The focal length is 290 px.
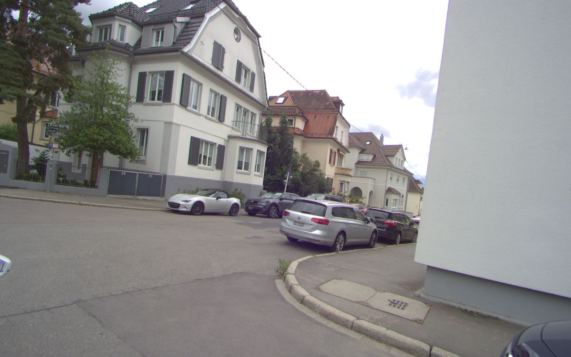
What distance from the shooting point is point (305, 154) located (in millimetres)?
34742

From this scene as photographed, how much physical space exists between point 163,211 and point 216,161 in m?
7.85

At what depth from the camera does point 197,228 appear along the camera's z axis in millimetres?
9355

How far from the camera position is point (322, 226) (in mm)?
8052

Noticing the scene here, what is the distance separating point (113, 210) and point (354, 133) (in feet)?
183

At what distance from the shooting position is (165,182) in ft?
54.7

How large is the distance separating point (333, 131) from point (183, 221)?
26.1m

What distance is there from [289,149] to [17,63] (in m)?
21.0

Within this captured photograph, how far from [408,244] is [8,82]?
62.3ft

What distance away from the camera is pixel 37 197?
37.5 ft

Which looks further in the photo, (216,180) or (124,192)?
(216,180)

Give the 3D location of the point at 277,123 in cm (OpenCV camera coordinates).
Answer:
(-103, -715, 3460)

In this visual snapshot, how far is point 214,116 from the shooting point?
2056 centimetres

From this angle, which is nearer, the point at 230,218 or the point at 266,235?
the point at 266,235

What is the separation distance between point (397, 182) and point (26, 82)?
177 ft

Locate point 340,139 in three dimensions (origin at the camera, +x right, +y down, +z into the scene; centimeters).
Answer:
(700, -590, 3851)

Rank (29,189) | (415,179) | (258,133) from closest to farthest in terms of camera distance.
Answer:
1. (29,189)
2. (258,133)
3. (415,179)

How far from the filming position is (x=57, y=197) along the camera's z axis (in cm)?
1207

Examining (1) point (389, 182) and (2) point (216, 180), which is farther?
(1) point (389, 182)

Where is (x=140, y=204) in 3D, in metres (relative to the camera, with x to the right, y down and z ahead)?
(-7.03, 0.81, 14.09)

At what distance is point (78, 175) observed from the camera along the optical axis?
18267 millimetres

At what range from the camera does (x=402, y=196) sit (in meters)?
58.4

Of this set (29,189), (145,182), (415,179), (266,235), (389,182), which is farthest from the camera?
(415,179)
